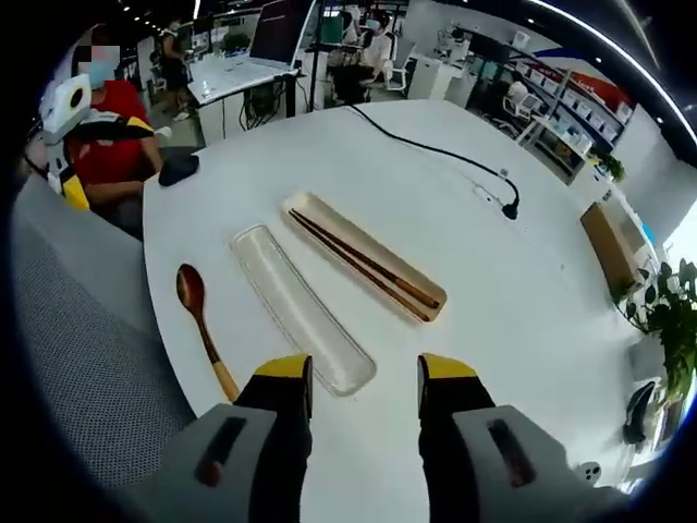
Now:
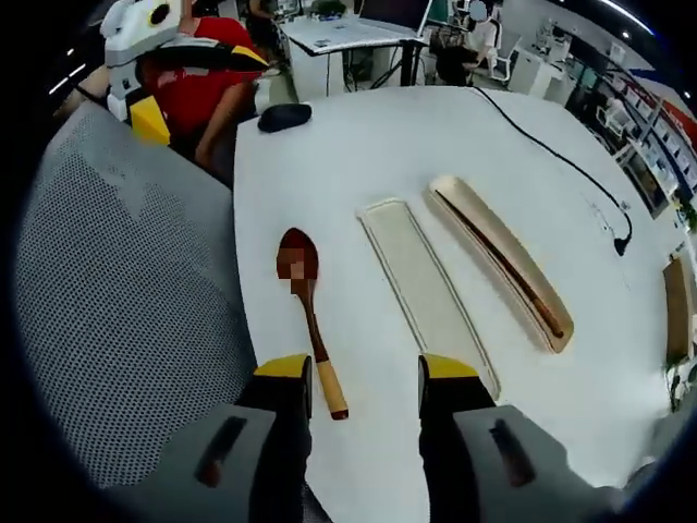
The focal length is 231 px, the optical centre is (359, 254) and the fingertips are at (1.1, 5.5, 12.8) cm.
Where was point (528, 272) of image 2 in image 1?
[386, 260]
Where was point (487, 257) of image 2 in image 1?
[336, 256]
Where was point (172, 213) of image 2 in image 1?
[98, 264]
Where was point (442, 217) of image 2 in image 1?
[297, 231]
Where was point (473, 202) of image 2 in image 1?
[324, 212]
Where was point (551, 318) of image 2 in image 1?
[419, 293]
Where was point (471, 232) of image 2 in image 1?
[322, 239]
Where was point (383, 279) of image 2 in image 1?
[252, 291]
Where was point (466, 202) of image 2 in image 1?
[319, 213]
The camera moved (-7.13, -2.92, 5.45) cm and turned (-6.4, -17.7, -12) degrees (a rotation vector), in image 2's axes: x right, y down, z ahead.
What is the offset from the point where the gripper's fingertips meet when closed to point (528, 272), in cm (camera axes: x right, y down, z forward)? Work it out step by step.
Match in image 1: (386, 260)
Lens distortion: too large to triangulate
Estimated depth: about 20.3 cm
Right of the camera: about 18.5 cm
Down from the camera: about 2.0 cm
From the fingertips = (right, down, depth) - fingertips = (18.5, 2.0, 20.3) - (1.1, 5.5, 12.8) = (17.4, -3.5, 7.5) cm
Between the fingers? no
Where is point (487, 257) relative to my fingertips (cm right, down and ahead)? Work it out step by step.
Match in image 1: (336, 256)
Lens distortion: too large to triangulate
Estimated depth: about 22.2 cm
Right of the camera: about 13.7 cm
Down from the camera: about 0.3 cm
From the fingertips = (right, down, depth) - fingertips = (13.7, 0.3, 22.2) - (1.1, 5.5, 12.8) = (12.6, -5.2, 9.4) cm
Between the fingers? no
